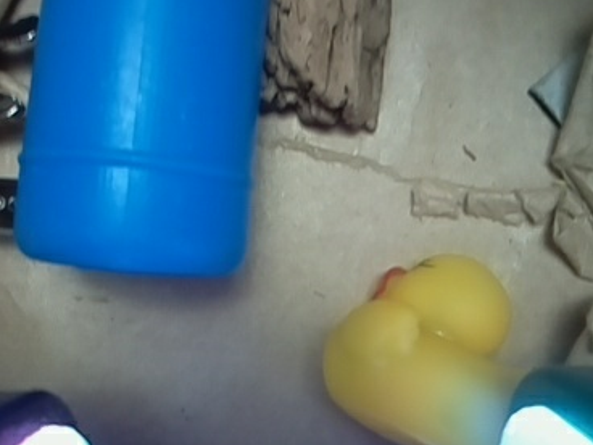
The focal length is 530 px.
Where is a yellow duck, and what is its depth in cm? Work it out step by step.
Pixel: (413, 368)
Edge pixels: (395, 440), (477, 261)
Apparent size = √((477 − 395)² + (440 − 261)²) = 197 px
Real size ≈ 3.0 cm
Depth = focal length × real size ÷ apparent size = 530 × 3.0 ÷ 197 = 8.1 cm
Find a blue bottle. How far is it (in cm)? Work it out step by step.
Pixel: (140, 129)
Edge pixels: (37, 41), (260, 62)
Apparent size = √((260 − 37)² + (62 − 41)²) = 224 px
Real size ≈ 3.1 cm
Depth = focal length × real size ÷ apparent size = 530 × 3.1 ÷ 224 = 7.3 cm
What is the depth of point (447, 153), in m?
0.092
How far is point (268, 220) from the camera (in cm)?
9.3
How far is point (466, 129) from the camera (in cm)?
9.3
